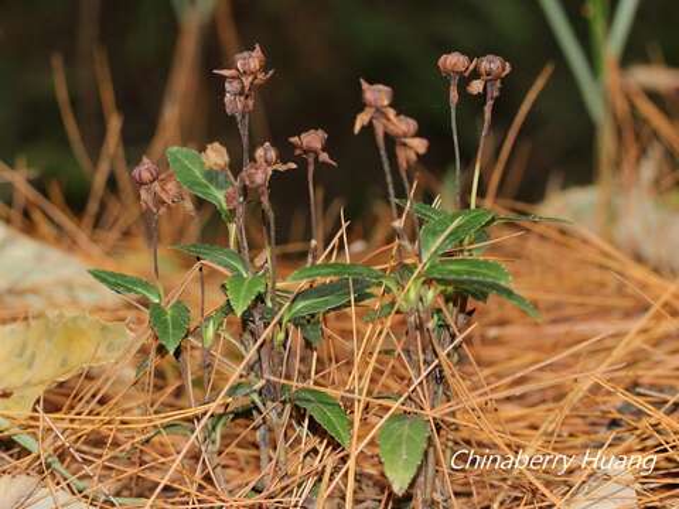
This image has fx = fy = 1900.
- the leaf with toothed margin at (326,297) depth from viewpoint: 466 mm
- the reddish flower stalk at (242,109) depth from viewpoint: 453 mm
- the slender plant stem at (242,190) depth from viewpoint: 469 mm
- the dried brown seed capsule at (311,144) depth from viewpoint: 452 mm
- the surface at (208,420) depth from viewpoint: 491 mm
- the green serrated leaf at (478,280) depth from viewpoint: 445 mm
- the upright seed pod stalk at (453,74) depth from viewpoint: 465 mm
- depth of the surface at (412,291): 455 mm
